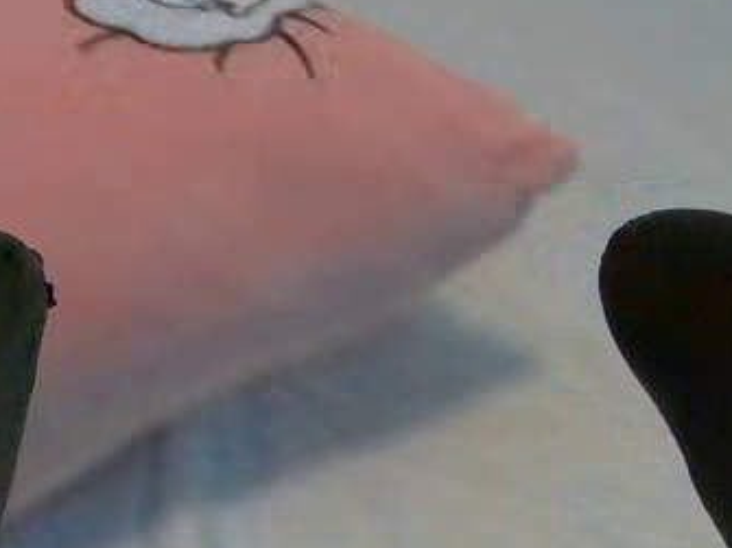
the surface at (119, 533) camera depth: 11 inches.
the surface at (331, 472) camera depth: 12 inches.
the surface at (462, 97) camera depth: 11 inches.
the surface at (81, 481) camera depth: 11 inches.
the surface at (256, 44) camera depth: 10 inches.
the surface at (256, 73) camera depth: 10 inches.
